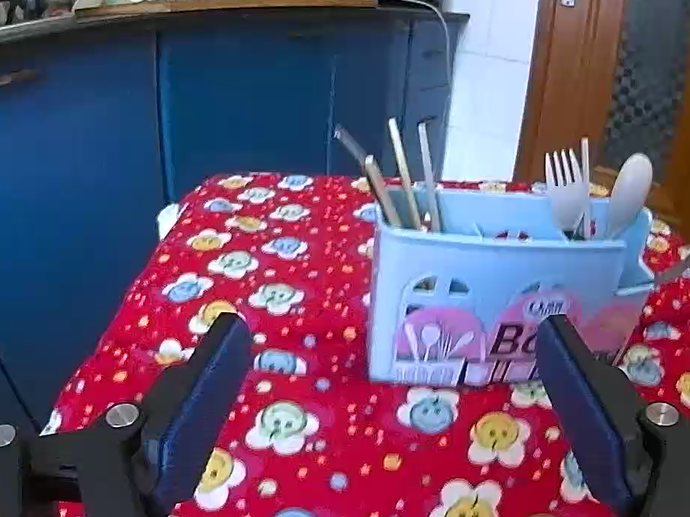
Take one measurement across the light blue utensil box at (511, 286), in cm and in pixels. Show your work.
Real span ≈ 12.5 cm
Edges: (506, 381), (517, 193)
Span in pixels = √((517 − 506)² + (381 − 193)²) = 188 px
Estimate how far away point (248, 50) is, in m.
0.79
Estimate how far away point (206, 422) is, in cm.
8.1
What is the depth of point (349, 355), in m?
0.32
